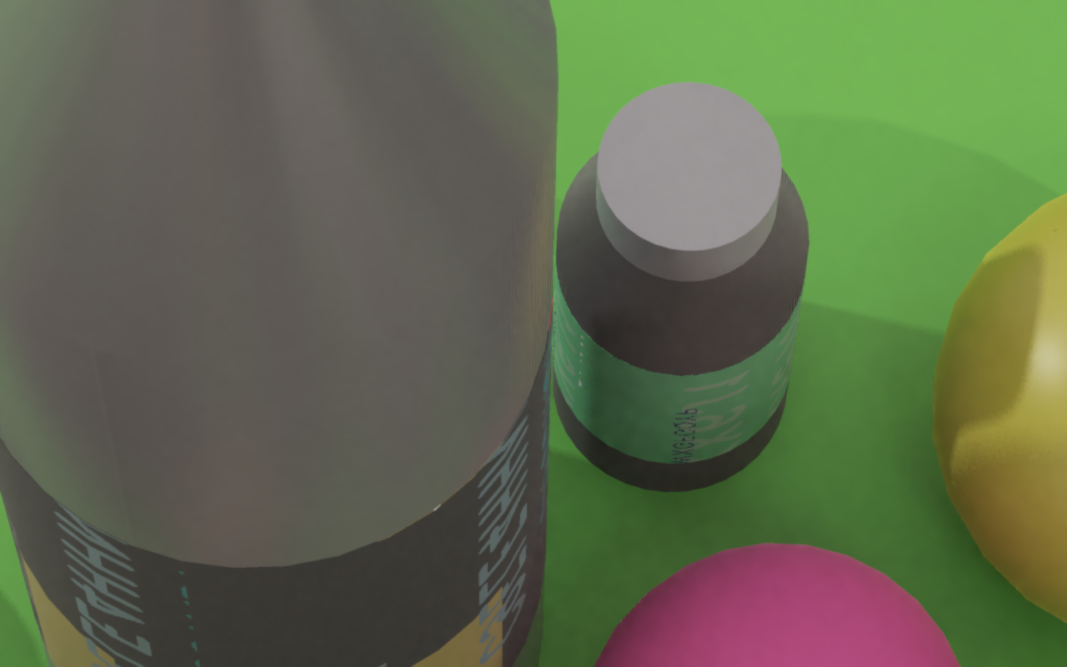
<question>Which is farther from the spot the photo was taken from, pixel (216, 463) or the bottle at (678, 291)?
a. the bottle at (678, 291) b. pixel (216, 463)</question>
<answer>a.</answer>
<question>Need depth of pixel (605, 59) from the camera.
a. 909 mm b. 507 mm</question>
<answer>a.</answer>
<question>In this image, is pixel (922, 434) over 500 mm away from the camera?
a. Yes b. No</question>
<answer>a.</answer>
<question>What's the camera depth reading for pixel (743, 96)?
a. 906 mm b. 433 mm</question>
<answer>a.</answer>
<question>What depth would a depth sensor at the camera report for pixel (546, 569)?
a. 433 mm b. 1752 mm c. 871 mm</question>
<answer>c.</answer>
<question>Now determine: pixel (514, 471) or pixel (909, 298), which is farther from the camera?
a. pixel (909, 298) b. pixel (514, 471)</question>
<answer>a.</answer>
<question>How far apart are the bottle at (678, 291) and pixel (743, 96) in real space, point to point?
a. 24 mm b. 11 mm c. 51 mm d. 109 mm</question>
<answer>d.</answer>
